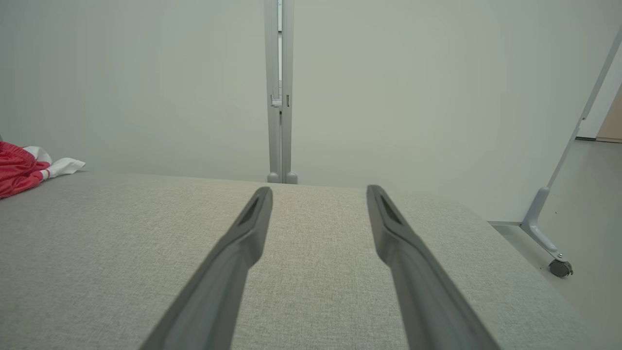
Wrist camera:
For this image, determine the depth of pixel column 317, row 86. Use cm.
The camera is 65.1 centimetres from pixel column 317, row 86.
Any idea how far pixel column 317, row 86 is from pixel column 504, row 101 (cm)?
That's roughly 50.5 centimetres.
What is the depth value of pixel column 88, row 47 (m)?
Pixel column 88, row 47 sits about 0.624 metres away.
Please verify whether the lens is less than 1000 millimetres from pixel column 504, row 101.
Yes.
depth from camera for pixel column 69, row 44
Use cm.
62.3 centimetres.
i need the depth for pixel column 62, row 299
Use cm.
21.7 centimetres or so.
